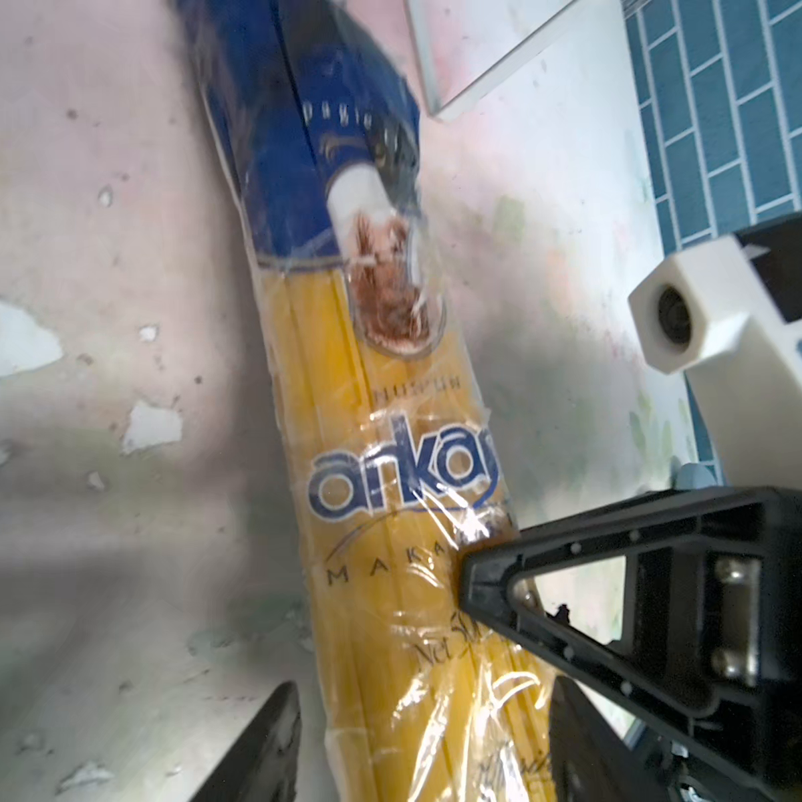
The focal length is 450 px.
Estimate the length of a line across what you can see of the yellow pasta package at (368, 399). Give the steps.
Real span ≈ 5.7 cm
Edges: (277, 418), (473, 379)
Apparent span = √((473 − 277)² + (418 − 379)²) = 200 px
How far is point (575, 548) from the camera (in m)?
0.119
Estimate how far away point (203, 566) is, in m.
0.129
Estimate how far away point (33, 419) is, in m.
0.107
